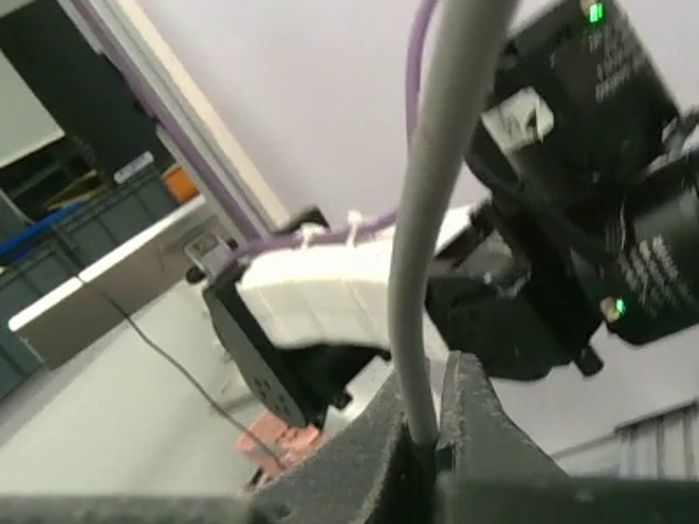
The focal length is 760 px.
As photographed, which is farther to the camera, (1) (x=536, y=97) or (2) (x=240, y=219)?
(2) (x=240, y=219)

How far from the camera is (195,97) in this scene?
2.513ft

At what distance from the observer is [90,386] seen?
2582 millimetres

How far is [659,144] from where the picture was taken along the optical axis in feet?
0.745

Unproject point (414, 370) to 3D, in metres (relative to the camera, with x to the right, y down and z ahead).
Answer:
(0.008, 0.014, 0.096)

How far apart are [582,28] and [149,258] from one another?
31.54 inches

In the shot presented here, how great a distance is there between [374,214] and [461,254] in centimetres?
45.9

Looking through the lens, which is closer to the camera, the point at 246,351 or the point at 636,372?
the point at 246,351

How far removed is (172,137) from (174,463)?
2151mm

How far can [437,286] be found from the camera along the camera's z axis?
1.021 feet

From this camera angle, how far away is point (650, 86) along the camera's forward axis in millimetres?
223

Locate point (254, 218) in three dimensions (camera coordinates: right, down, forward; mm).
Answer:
(-90, -43, 785)

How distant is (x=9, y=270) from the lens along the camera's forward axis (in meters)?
2.571

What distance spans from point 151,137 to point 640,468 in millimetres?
670

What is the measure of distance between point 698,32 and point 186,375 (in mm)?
2294

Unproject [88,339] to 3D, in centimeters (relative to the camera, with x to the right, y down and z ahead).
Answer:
(-30.2, 9.2, 95.7)

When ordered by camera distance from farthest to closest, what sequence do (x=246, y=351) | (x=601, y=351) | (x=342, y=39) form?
(x=601, y=351), (x=342, y=39), (x=246, y=351)

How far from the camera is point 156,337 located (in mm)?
2741

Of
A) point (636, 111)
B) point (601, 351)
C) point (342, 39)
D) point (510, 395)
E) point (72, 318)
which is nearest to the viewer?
point (636, 111)

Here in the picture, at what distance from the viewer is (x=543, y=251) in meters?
0.275

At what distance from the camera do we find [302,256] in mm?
442

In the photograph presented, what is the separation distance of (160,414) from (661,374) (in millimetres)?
2240

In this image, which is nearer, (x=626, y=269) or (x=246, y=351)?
(x=626, y=269)
